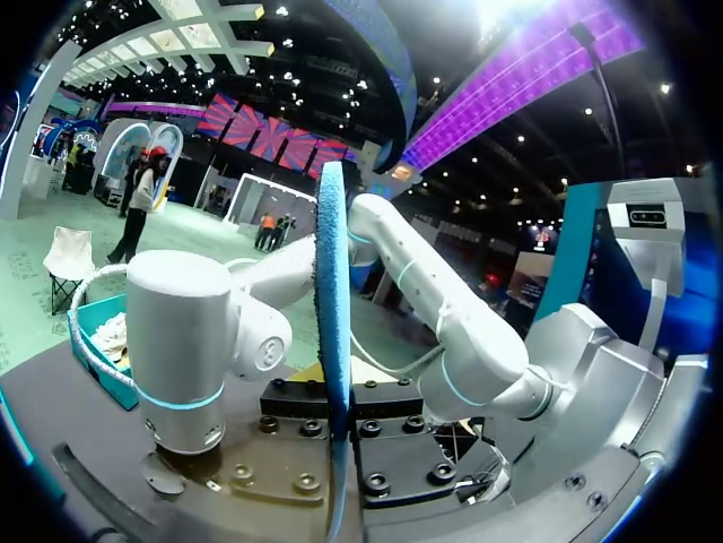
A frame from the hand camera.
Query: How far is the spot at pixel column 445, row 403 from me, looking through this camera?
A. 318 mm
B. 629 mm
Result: A. 318 mm
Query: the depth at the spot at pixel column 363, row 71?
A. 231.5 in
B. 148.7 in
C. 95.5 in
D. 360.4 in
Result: B. 148.7 in
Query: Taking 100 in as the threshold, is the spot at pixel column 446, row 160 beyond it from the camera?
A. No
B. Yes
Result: B. Yes
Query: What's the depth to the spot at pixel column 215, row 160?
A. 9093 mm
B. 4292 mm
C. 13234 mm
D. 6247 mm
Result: D. 6247 mm
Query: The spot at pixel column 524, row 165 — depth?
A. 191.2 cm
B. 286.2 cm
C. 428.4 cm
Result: C. 428.4 cm
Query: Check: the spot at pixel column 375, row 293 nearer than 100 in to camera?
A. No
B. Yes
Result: A. No
